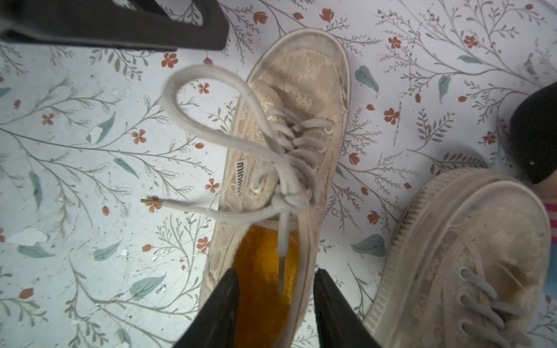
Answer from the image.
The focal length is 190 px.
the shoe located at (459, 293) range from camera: 13.2 cm
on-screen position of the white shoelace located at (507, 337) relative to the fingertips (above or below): below
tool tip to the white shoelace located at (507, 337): 14.8 cm
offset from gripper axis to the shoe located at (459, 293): right by 12.4 cm, then down by 4.1 cm
